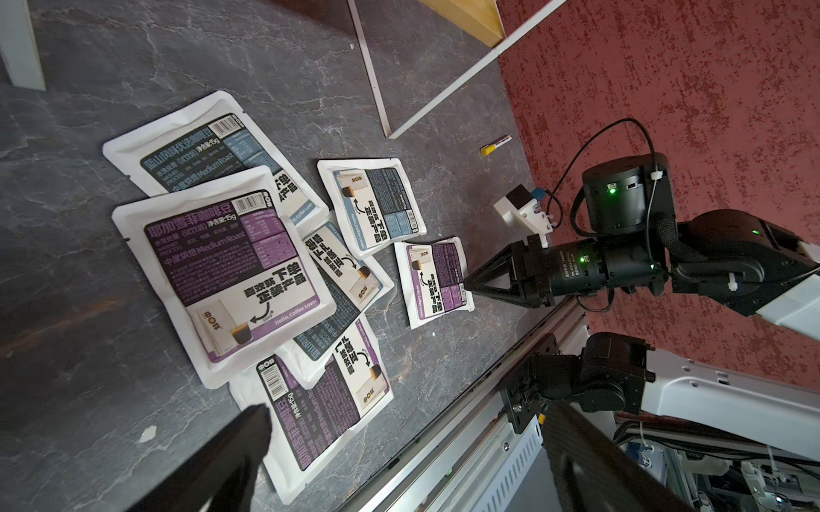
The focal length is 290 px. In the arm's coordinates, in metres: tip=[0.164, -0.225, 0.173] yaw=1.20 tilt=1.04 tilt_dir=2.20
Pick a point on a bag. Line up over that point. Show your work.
Bag: pixel (223, 257)
Where the gripper would land: (258, 388)
Offset right in the picture: about -0.039 m
Offset up in the picture: about 0.081 m
Picture right, in the arm's axes = (cos(yaw), sin(yaw)) = (cos(1.20), sin(1.20)) = (0.362, 0.932)
Picture up, in the arm's axes = (-sin(yaw), cos(yaw)) = (-0.932, 0.362)
Move = offset right * picture right + offset up * picture up = -0.039 * (0.362, 0.932) + 0.081 * (-0.932, 0.362) = (-0.090, -0.007) m
Goal = tip + move = (0.164, -0.225) + (-0.090, -0.007) = (0.074, -0.232) m
Length of the move = sqrt((-0.090)^2 + (-0.007)^2) = 0.090 m
Lined up before the move (within 0.02 m)? 0.090 >= 0.02, so no
